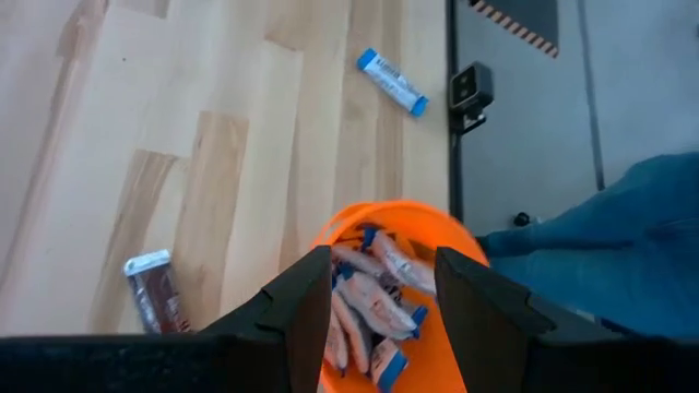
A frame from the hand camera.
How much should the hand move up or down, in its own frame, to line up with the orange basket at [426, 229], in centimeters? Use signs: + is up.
-6.1

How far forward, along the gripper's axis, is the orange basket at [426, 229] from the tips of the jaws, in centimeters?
15.5

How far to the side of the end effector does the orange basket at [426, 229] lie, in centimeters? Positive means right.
+4.7

